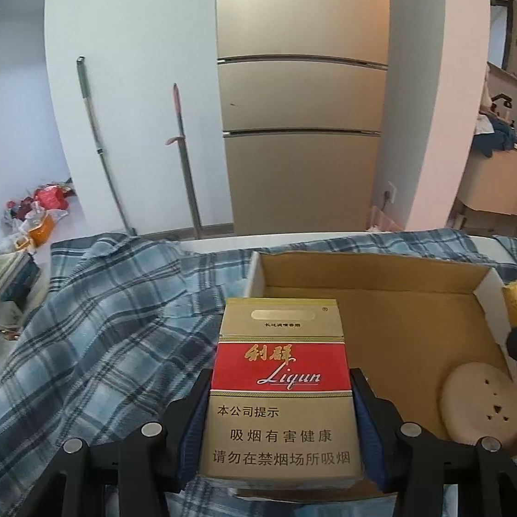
Planning a pinch grasp: is the red-and-gold Liqun cigarette pack narrower than the 0.1 metres finger gap? Return JSON.
Answer:
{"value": true}
How far would I have to move to get from the open brown cardboard box near column 374, row 286 to the red-and-gold Liqun cigarette pack near column 281, row 382 in a straight line in m? Return JSON.
Answer:
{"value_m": 0.176}
